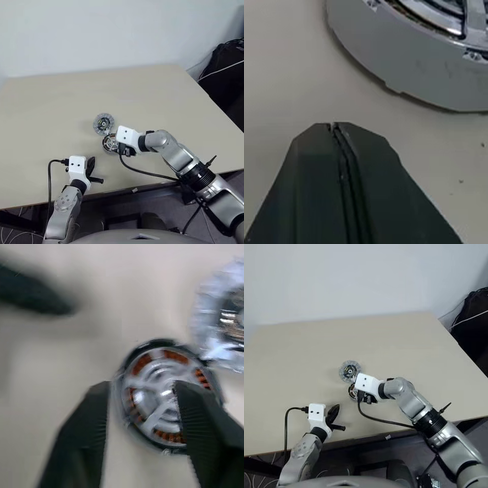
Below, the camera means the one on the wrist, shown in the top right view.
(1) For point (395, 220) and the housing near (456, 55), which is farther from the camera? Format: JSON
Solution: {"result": "housing near (456, 55)"}
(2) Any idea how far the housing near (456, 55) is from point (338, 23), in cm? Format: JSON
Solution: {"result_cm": 4.5}
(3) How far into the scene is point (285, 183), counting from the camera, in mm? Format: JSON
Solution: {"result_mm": 76}
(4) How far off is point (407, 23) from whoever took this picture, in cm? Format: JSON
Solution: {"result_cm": 15.1}
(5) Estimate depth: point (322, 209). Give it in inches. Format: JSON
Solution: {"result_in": 2.7}
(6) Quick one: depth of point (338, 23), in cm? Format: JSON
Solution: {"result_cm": 17.2}
